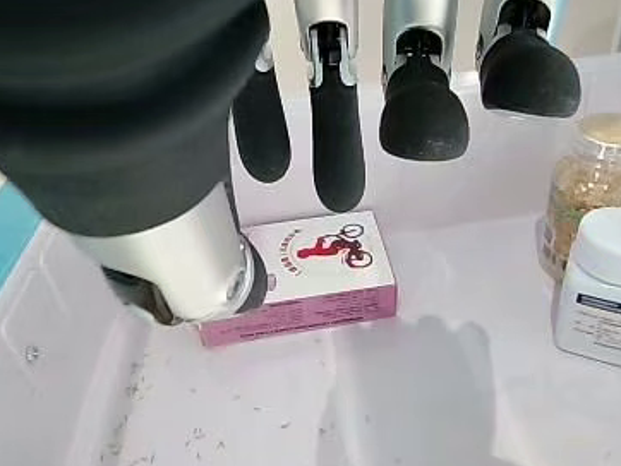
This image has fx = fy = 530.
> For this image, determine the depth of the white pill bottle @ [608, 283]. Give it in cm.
In this image, the depth of the white pill bottle @ [608, 283] is roughly 23.2 centimetres.
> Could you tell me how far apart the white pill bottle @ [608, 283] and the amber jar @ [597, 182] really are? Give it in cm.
The distance from the white pill bottle @ [608, 283] to the amber jar @ [597, 182] is 5.7 centimetres.
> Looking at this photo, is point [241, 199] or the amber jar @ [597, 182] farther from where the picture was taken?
Out of point [241, 199] and the amber jar @ [597, 182], the one further from the camera is point [241, 199].
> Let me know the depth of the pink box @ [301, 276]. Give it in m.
Measured from the camera, the pink box @ [301, 276] is 0.296 metres away.
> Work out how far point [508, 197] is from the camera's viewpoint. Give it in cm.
The camera is separated from point [508, 197] by 32.9 centimetres.
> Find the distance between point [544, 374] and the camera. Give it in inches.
Point [544, 374] is at a depth of 10.1 inches.
